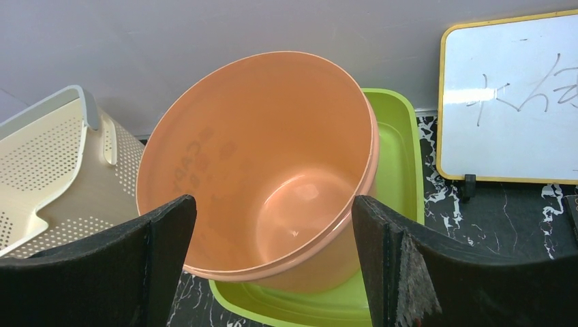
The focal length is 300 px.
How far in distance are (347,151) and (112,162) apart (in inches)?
15.13

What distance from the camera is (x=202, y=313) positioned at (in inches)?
18.22

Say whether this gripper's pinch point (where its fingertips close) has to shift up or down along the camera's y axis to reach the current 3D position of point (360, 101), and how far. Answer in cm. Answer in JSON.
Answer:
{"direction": "up", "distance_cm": 7.6}

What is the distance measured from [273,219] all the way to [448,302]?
43.1cm

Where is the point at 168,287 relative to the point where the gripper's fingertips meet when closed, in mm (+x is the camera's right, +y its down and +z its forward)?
(-38, 30, -36)

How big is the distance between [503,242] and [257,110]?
365mm

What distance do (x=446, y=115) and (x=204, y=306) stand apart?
0.466m

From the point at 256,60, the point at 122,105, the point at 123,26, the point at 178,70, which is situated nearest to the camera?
the point at 256,60

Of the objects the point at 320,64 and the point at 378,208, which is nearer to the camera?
the point at 378,208

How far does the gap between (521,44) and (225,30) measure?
40.9 centimetres

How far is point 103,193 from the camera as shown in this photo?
1.523ft

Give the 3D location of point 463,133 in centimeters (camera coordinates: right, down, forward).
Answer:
(24.1, -4.6, 40.6)

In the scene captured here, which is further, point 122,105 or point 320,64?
point 122,105

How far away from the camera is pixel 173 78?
56.7 centimetres

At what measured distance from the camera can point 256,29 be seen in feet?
1.468

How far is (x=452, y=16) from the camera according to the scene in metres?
0.385

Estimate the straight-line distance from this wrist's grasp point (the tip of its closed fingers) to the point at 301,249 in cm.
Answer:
7.3

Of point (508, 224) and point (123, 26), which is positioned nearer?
point (508, 224)

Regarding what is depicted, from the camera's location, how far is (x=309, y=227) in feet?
1.521

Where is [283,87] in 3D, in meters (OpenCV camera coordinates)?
(-0.007, -0.095, 0.355)

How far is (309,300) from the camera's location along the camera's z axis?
41.1cm

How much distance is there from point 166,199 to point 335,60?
1.082 ft

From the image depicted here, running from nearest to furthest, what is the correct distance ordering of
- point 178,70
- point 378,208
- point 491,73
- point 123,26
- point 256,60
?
point 378,208 → point 256,60 → point 491,73 → point 123,26 → point 178,70

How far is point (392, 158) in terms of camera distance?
0.488m

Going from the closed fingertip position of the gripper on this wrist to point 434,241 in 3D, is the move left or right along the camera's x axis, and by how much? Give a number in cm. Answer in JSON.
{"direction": "right", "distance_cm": 5.1}

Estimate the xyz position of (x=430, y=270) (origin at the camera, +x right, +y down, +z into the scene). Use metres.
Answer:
(0.035, 0.026, 0.072)

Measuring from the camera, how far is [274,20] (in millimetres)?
428
